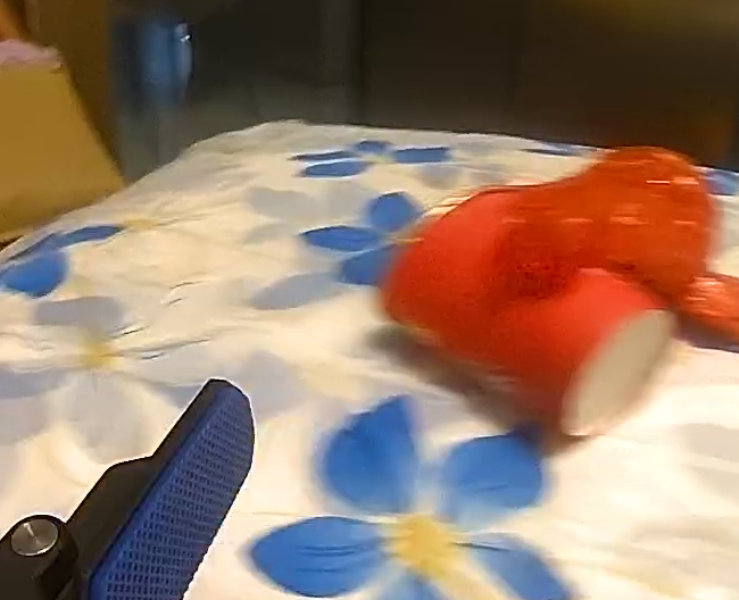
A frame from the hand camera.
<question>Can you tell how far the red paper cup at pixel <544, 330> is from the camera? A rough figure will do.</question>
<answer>The range from the camera to the red paper cup at pixel <544, 330> is 21 cm.</answer>
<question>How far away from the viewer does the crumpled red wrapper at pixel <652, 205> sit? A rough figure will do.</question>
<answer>Looking through the camera, the crumpled red wrapper at pixel <652, 205> is about 24 cm away.</answer>
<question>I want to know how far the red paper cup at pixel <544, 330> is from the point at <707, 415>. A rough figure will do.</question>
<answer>Measured in 3D, the distance from the red paper cup at pixel <544, 330> to the point at <707, 415> is 8 cm.</answer>
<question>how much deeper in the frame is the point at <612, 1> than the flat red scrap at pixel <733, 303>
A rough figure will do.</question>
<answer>The depth offset of the point at <612, 1> relative to the flat red scrap at pixel <733, 303> is 55 cm.</answer>
